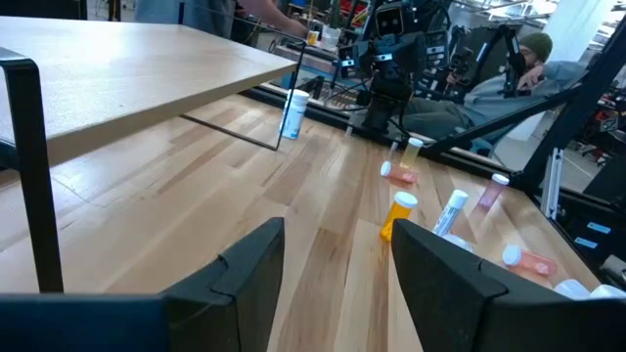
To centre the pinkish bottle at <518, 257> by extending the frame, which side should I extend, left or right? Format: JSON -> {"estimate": "right"}
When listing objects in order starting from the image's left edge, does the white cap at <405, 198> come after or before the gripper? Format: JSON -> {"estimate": "after"}
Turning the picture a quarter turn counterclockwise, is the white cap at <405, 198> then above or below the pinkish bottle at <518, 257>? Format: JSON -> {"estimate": "below"}
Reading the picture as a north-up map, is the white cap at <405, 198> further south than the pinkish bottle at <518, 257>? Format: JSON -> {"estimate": "no"}
